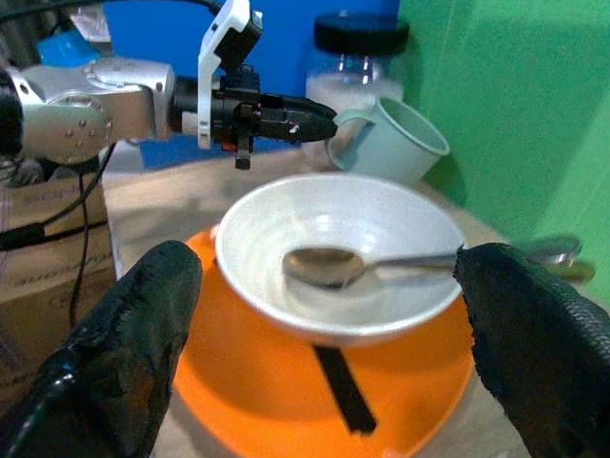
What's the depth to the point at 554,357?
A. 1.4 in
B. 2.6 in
B.

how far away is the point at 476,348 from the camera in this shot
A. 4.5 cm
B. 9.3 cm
B.

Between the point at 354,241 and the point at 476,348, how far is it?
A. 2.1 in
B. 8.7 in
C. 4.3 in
B.

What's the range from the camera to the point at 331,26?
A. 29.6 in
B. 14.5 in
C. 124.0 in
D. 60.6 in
B.

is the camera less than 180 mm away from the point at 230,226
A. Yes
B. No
B.

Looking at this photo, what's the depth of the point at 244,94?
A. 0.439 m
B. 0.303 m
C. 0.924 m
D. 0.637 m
B.

